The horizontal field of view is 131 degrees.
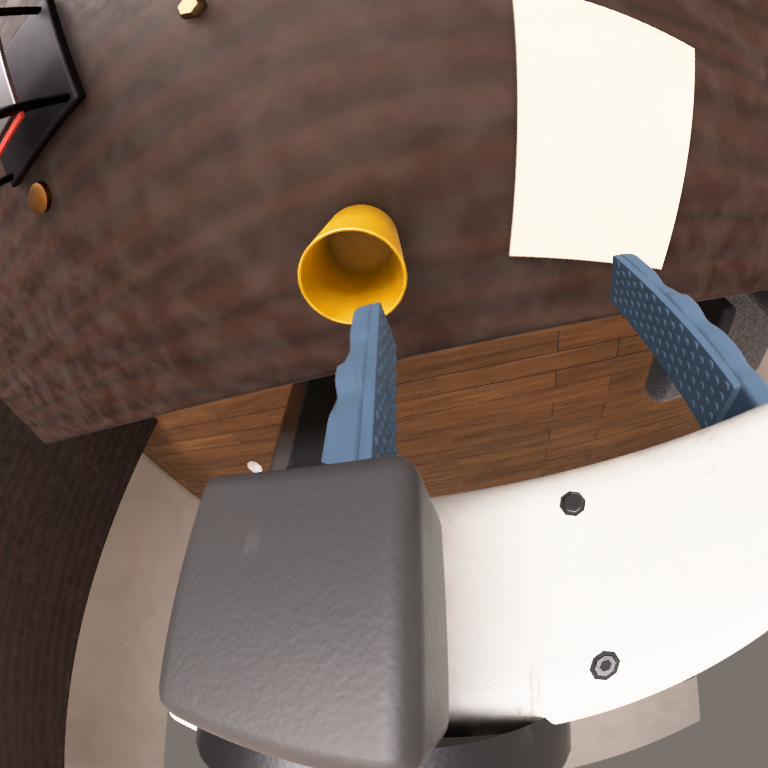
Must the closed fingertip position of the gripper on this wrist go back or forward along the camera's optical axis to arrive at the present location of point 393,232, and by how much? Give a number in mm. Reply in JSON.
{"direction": "forward", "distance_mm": 84}

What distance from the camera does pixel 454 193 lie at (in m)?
0.23

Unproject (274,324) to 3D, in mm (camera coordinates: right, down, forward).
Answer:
(-111, -60, 326)

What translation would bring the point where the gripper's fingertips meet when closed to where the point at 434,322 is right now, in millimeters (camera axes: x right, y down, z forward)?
(47, -35, 187)

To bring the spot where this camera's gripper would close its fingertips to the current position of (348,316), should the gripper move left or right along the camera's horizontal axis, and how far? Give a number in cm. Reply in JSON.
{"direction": "left", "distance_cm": 2.7}

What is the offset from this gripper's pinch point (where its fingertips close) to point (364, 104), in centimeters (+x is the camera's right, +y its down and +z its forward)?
(-1.7, -17.7, 5.0)

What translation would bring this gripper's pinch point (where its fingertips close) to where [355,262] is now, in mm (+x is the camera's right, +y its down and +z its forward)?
(-26, -77, 136)

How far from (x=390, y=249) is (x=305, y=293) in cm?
9.0

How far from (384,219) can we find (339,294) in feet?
0.22

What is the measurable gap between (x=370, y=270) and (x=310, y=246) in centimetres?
9.3

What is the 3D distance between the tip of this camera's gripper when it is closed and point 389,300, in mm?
99

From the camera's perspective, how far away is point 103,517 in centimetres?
116.8

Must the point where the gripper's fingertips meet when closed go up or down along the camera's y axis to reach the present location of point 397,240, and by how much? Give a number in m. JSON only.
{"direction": "up", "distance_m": 0.073}

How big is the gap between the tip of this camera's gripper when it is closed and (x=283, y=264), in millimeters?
191

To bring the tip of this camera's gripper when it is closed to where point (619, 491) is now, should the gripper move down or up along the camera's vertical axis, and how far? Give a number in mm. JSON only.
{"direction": "down", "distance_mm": 42}

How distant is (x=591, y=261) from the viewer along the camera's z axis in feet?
0.86

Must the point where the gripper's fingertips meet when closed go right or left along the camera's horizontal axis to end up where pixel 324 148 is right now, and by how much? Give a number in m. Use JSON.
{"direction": "left", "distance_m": 0.047}

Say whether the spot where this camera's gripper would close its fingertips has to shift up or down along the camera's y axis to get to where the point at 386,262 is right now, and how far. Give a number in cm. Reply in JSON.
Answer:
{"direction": "up", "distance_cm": 7.7}

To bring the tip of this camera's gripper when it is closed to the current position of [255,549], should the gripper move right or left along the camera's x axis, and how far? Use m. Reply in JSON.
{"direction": "left", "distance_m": 0.017}

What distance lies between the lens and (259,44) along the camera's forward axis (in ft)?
0.47
